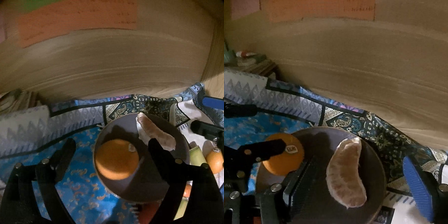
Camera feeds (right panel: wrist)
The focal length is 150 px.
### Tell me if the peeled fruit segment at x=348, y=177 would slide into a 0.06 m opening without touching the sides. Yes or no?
Yes.

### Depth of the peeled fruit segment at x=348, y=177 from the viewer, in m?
0.196 m.

